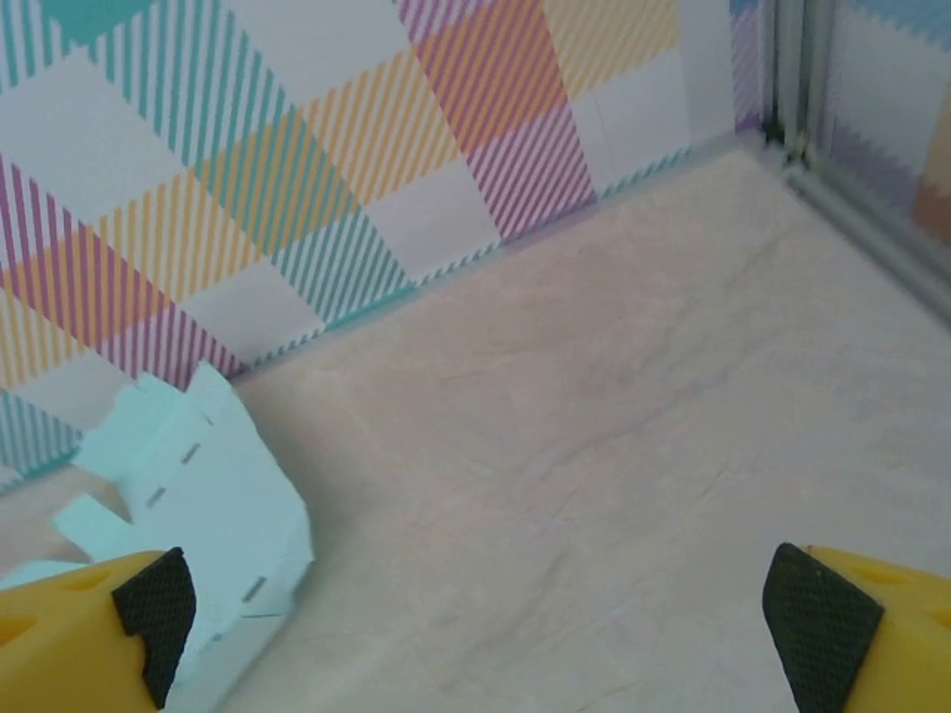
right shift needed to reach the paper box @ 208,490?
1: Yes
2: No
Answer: 2
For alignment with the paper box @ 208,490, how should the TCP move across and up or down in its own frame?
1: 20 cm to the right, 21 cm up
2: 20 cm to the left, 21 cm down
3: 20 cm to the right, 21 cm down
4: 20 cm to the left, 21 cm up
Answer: 2
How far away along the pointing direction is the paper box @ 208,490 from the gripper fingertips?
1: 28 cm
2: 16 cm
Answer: 1
